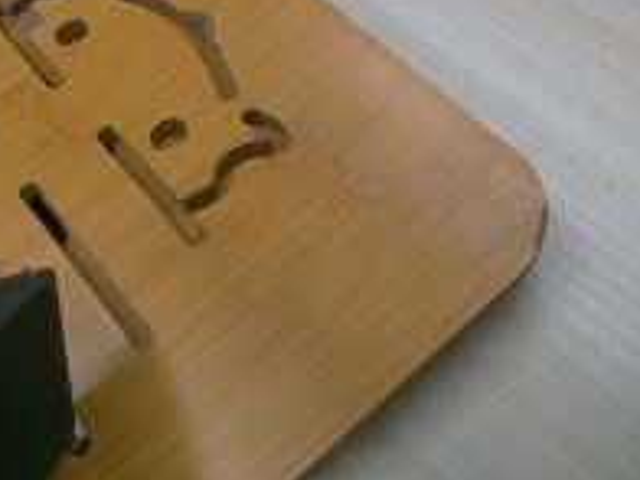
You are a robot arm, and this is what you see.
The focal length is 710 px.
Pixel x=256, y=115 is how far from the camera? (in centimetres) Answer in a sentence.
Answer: Along the camera's viewing axis, pixel x=256, y=115 is 11.0 cm out.
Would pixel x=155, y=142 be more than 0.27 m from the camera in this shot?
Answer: nope
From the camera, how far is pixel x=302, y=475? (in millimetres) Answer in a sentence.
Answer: Pixel x=302, y=475 appears at a camera distance of 90 mm.
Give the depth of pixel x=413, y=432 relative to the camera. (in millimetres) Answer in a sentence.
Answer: Seen from the camera, pixel x=413, y=432 lies at a depth of 100 mm.
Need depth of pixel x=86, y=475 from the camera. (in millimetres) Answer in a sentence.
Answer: Relative to the camera, pixel x=86, y=475 sits at a depth of 89 mm.
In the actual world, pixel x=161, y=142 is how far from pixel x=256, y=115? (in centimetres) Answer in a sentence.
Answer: Pixel x=161, y=142 and pixel x=256, y=115 sit about 1.6 cm from each other.
